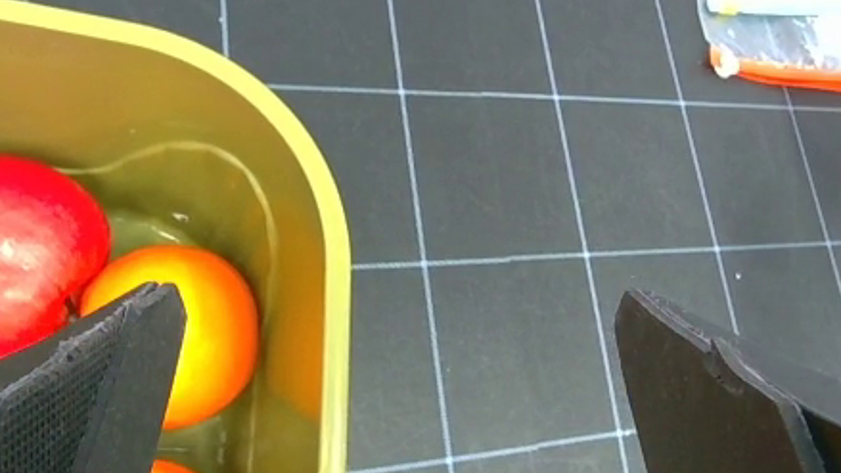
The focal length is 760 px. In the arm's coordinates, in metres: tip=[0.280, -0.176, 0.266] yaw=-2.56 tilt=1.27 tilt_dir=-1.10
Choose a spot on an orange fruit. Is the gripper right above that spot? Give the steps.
Orange fruit: pixel (215, 366)
Going straight down, the gripper lands at: (286, 392)
Error right in the image ≈ -0.020 m
Error up in the image ≈ 0.014 m
Image right, in the arm's axes = (cos(yaw), sin(yaw)) = (cos(-2.56), sin(-2.56)) = (-0.836, -0.549)
Image up, in the arm's axes = (-sin(yaw), cos(yaw)) = (0.549, -0.836)
Move = error right × image right + error up × image up = -0.020 × (-0.836, -0.549) + 0.014 × (0.549, -0.836) = (0.024, -0.001) m
Goal = tip + move = (0.280, -0.176) + (0.024, -0.001) = (0.304, -0.177) m
Distance to move = √(0.024² + (-0.001)²) = 0.024 m
Lined up (within 0.02 m)? 0.024 ≥ 0.02, so no
